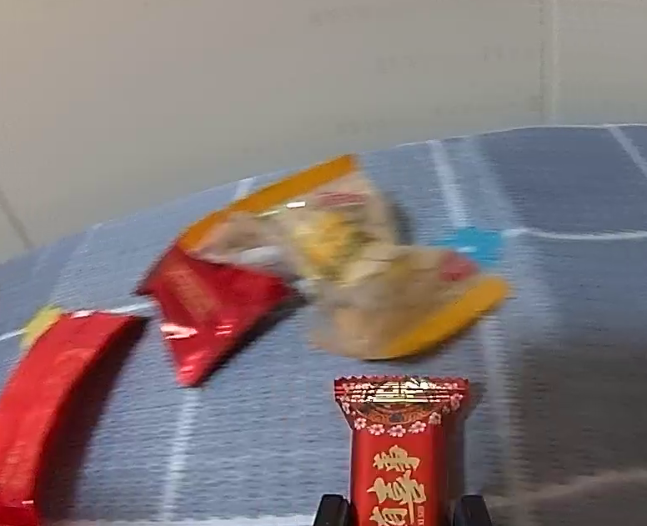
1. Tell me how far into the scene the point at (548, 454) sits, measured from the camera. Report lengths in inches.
Roughly 4.8 inches.
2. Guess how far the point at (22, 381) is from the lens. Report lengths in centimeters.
Roughly 18.8 centimeters.
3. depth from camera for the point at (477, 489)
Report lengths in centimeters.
Roughly 12.1 centimeters.
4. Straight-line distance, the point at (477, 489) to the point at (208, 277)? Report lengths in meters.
Roughly 0.125 meters.
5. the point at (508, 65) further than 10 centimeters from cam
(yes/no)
Yes.
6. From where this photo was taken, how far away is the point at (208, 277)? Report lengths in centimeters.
Roughly 19.5 centimeters.
